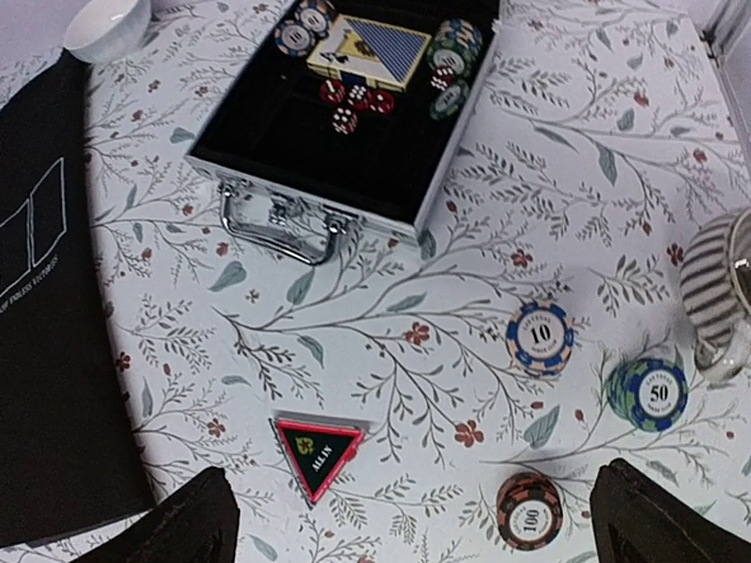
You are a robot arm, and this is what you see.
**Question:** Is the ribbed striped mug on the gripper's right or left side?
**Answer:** Right.

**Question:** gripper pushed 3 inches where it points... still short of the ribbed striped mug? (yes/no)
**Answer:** Yes.

